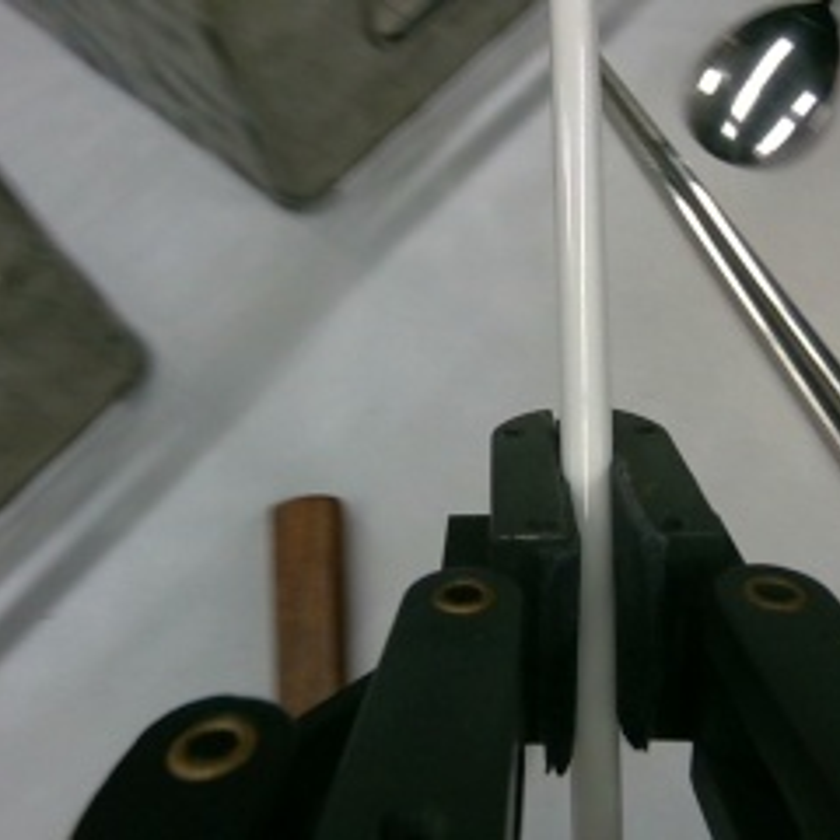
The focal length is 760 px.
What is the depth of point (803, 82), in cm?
21.3
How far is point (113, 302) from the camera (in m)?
0.193
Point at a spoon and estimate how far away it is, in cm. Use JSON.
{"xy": [771, 68], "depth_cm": 21.3}
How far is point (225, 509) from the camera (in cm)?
17.5
